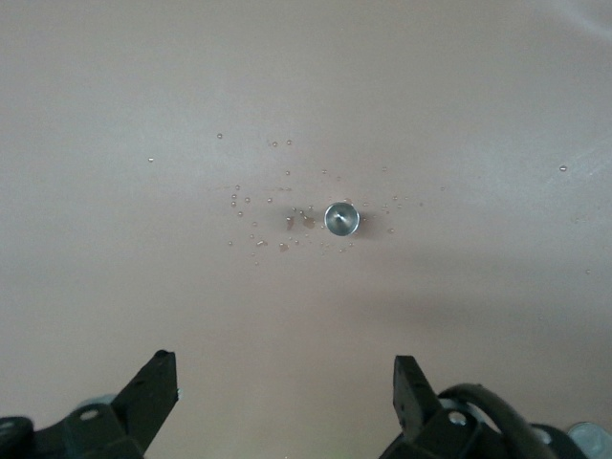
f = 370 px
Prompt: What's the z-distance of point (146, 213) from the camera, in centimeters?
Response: Along the camera's viewing axis, point (146, 213) is 64 centimeters out.

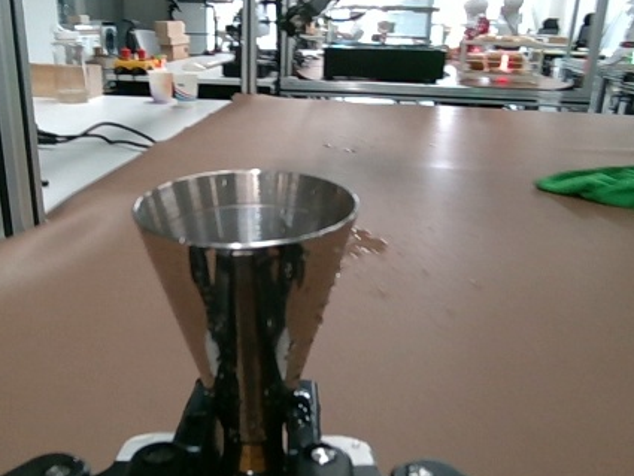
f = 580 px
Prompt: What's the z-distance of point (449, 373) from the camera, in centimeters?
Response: Along the camera's viewing axis, point (449, 373) is 41 centimeters out.

